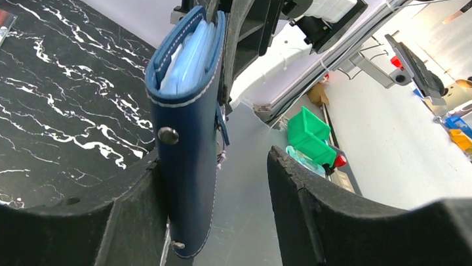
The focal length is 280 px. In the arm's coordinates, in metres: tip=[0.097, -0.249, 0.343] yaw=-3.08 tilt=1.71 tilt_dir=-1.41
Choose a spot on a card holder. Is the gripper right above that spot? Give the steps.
Card holder: at (183, 111)
Where the gripper would land: below the image
Error right in the image ~ -0.040 m
Error up in the image ~ -0.037 m (measured in the arm's xy plane; from this camera angle, the point appears above the landing spot)
Image right, in the arm's axes = (cos(yaw), sin(yaw)) = (cos(-3.08), sin(-3.08)) = (-0.998, -0.062)
Image up, in the arm's axes = (-sin(yaw), cos(yaw)) = (0.062, -0.998)
Move = error right * image right + error up * image up = -0.040 * (-0.998, -0.062) + (-0.037) * (0.062, -0.998) = (0.038, 0.039) m
Goal = tip + move = (0.097, -0.249) + (0.038, 0.039) = (0.135, -0.210) m
Length of the move = sqrt(0.038**2 + 0.039**2) = 0.054 m
Lined up (within 0.02 m)? 0.054 >= 0.02, so no
